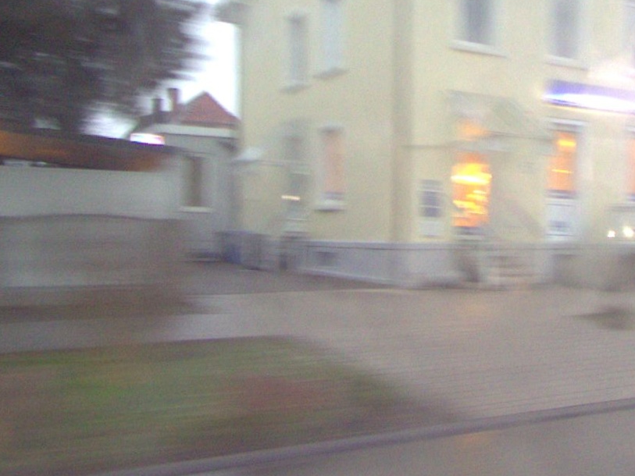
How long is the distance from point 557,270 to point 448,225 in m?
2.89

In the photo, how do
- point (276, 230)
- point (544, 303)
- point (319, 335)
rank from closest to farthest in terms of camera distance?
point (319, 335), point (544, 303), point (276, 230)

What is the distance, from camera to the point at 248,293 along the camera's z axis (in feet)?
47.4

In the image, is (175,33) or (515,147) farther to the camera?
(515,147)

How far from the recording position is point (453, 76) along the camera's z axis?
17.3 metres

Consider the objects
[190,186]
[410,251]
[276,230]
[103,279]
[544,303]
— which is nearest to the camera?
[103,279]

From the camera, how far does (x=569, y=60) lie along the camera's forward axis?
18745 mm

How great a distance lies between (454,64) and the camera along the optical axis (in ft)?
56.8

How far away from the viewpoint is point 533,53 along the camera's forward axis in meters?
18.3

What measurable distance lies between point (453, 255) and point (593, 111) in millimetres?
5569

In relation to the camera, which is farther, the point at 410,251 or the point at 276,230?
the point at 276,230

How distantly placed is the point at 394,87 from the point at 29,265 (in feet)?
27.9

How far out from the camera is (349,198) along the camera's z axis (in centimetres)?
1924

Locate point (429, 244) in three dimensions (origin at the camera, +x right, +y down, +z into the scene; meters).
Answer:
(2.51, 0.14, 17.01)

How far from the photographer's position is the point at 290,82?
22628mm

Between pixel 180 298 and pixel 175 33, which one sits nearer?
pixel 180 298

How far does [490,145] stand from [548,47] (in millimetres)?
4534

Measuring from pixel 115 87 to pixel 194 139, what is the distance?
54.8ft

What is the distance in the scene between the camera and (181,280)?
7.10 meters

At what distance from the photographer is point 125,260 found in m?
6.80

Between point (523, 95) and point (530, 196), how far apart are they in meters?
2.36

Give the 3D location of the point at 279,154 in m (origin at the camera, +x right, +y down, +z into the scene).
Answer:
(-1.11, -2.41, 23.35)

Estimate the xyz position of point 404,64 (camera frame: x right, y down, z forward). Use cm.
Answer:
(195, -369, 1682)
